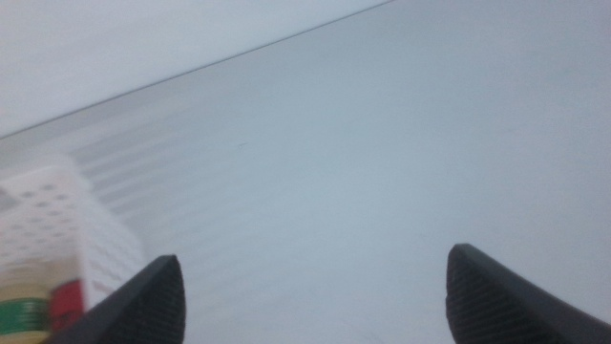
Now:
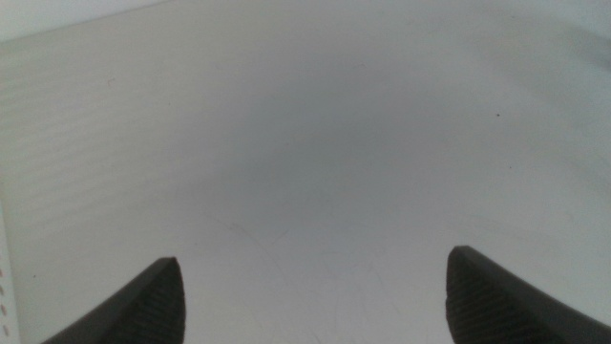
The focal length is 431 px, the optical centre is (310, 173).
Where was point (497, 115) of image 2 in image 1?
out of view
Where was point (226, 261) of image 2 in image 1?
out of view
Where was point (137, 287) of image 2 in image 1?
on the gripper
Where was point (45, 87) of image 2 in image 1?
[185, 150]
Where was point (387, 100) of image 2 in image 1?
[551, 189]
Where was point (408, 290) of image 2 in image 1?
out of view
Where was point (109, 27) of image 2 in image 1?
[239, 73]
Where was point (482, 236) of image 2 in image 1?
out of view
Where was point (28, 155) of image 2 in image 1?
[179, 235]
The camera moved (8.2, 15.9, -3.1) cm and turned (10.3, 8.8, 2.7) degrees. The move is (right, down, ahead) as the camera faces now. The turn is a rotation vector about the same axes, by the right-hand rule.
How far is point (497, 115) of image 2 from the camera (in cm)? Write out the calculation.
Match in image 1: out of view, so can't triangulate
Estimated depth ~ 44.8 cm
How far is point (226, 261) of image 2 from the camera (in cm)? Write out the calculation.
Match in image 1: out of view, so can't triangulate
Estimated depth ~ 34.8 cm
